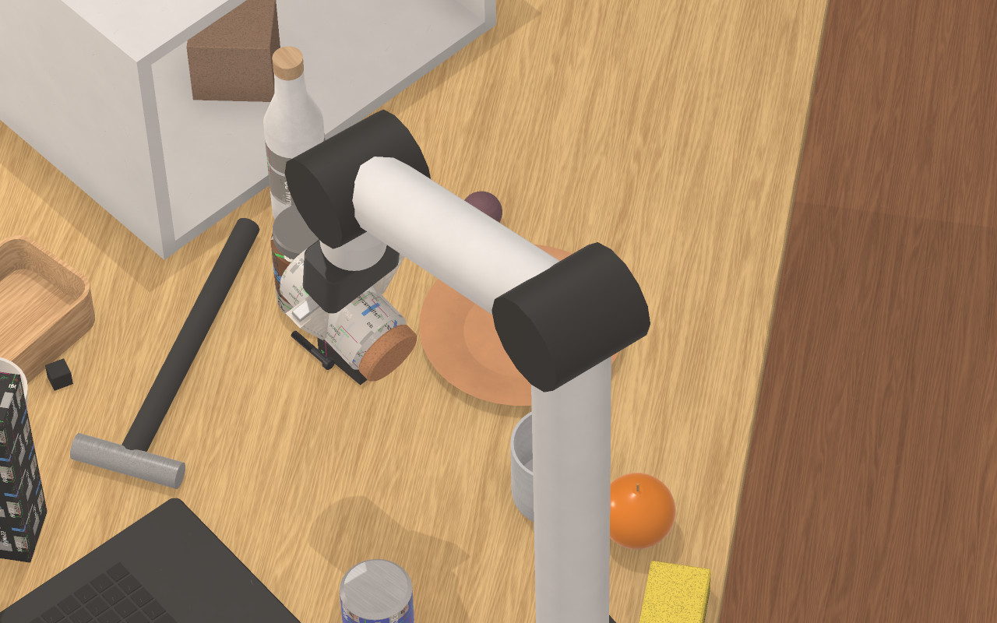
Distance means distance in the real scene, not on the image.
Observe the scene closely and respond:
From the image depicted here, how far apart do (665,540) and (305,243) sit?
460 mm

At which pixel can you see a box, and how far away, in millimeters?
[236,54], 3686 millimeters

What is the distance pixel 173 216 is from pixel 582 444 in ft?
2.90

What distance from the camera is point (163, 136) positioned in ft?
12.18

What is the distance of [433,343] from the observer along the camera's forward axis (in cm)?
354.2

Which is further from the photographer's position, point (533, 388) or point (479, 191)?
point (479, 191)

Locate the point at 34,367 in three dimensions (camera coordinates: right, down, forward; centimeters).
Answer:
(-45.9, 5.5, 352.9)

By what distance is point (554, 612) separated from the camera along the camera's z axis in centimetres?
307.8

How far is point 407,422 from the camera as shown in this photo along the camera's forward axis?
137.73 inches

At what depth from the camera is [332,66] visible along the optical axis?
148.48 inches

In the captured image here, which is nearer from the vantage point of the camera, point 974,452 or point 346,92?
point 346,92

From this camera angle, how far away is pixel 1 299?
3599mm

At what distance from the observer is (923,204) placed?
4642 millimetres

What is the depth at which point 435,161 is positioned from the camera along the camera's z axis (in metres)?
3.71

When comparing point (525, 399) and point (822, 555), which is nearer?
point (525, 399)

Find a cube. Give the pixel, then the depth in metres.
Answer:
[58,374], 3.516 metres

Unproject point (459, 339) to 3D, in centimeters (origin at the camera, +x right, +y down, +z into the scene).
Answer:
(-3.8, 2.8, 355.4)

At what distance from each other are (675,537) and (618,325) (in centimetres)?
66.6

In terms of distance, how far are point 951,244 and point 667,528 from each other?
1.33 m
